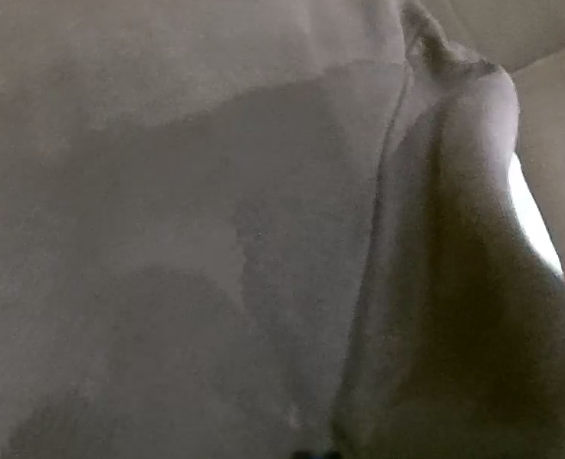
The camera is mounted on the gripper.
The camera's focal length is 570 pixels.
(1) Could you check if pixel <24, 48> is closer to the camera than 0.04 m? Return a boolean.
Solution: False
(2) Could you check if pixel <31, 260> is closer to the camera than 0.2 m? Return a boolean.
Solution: True
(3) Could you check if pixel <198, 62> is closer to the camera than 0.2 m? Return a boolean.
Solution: True
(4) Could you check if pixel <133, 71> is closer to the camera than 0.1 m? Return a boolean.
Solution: False
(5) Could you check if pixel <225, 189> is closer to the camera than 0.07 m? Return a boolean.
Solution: False
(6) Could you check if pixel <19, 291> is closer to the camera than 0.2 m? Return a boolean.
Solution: True
